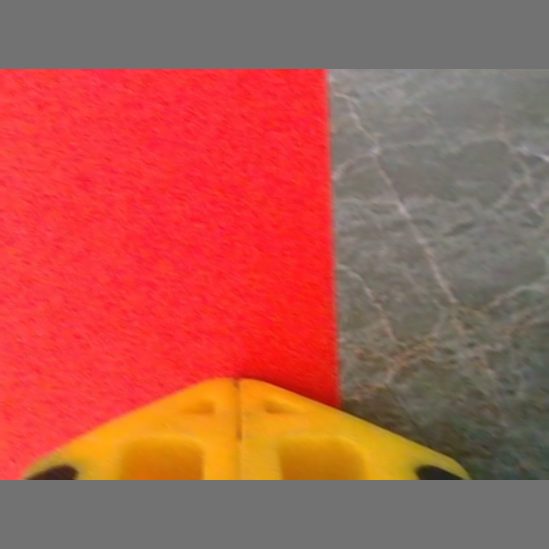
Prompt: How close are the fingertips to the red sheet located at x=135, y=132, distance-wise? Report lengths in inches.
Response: 1.9

